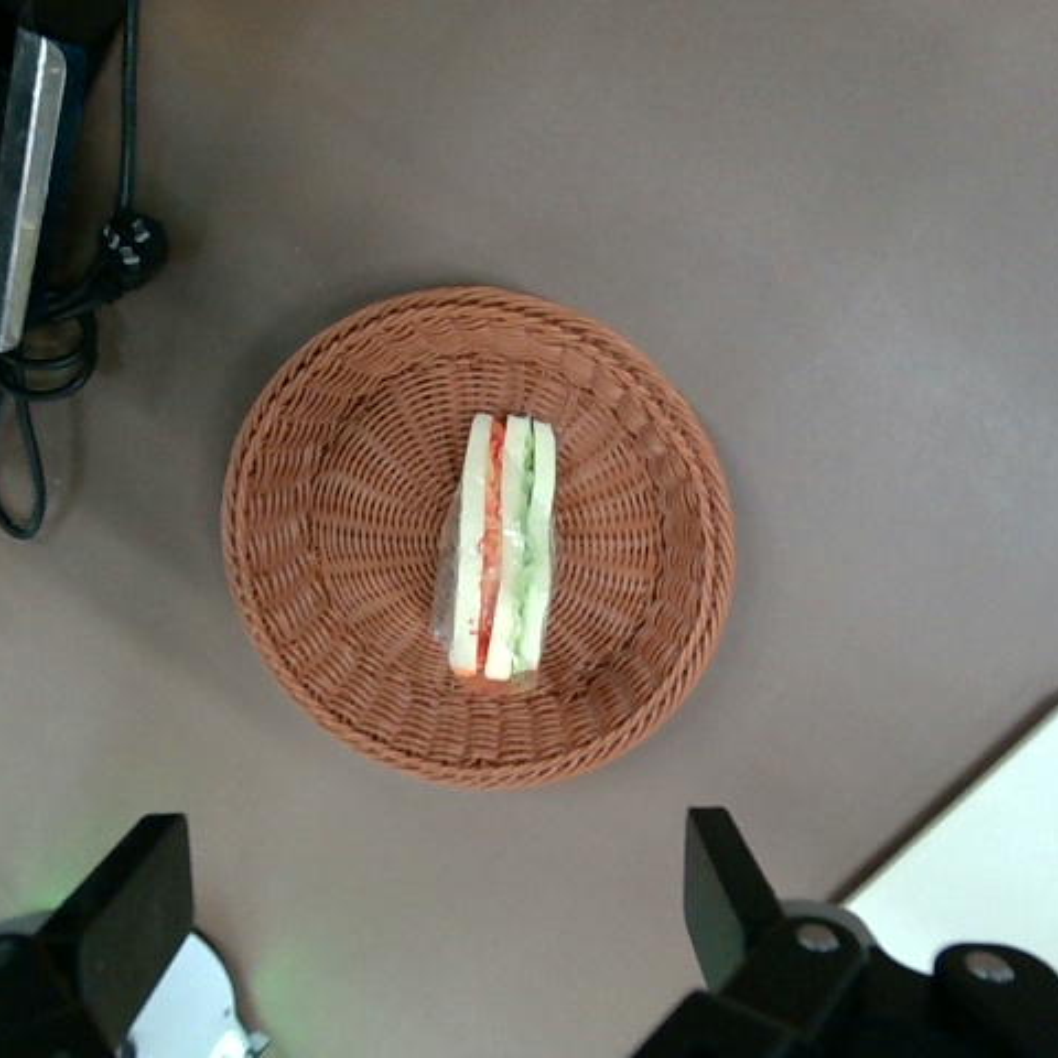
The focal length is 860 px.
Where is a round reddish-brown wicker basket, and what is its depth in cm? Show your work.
Pixel: (303, 640)
Opposite edges: (366, 310), (594, 767)
Span in pixels = √((594 − 366)² + (767 − 310)²) = 511 px
True span ≈ 29.2 cm
Distance from the camera = focal length × true span ÷ span in pixels = 860 × 29.2 ÷ 511 = 49.1 cm
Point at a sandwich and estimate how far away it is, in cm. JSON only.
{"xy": [501, 554], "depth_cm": 44.5}
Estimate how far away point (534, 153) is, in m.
0.471
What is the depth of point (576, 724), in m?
0.524
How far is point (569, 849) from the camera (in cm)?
59.2
